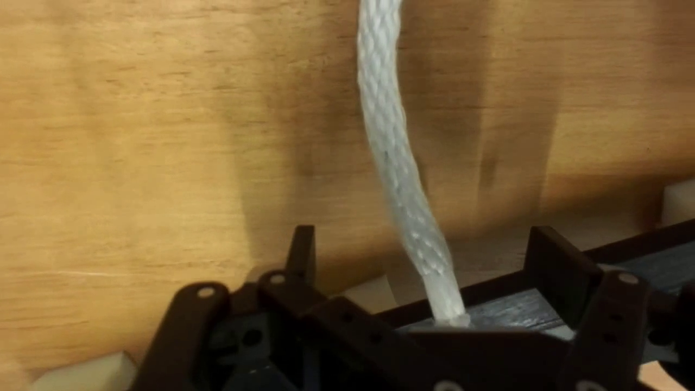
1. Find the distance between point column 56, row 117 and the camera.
The depth of point column 56, row 117 is 18.2 centimeters.
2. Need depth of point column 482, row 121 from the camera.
The camera is separated from point column 482, row 121 by 19.4 centimeters.
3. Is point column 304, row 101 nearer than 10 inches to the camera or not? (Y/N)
Y.
